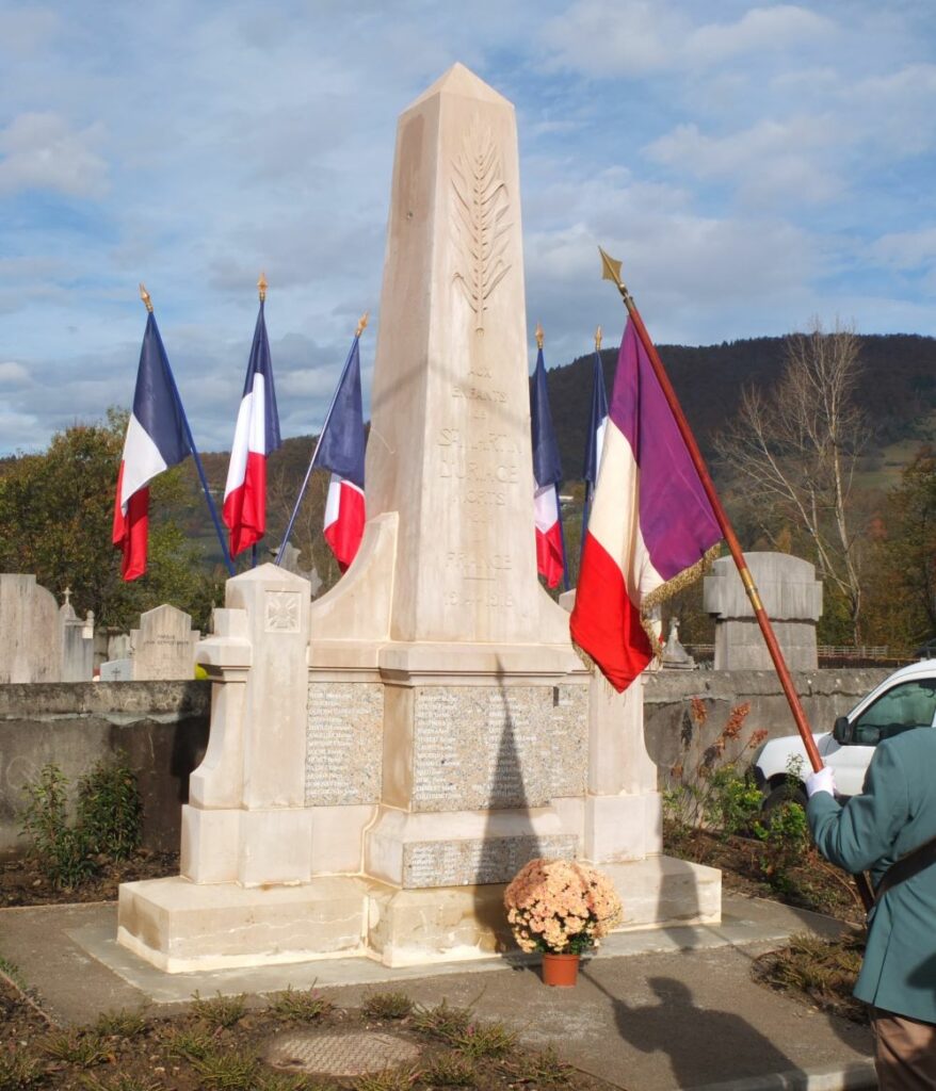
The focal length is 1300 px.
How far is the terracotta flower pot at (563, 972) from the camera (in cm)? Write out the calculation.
Edges: (541, 970), (579, 970)
Physical size ≈ 21.3 cm
Size in pixels = 579 - 541 = 38 px
Distance from the camera = focal length · physical size / size in pixels = 1300 · 21.3 / 38 = 728.7 cm
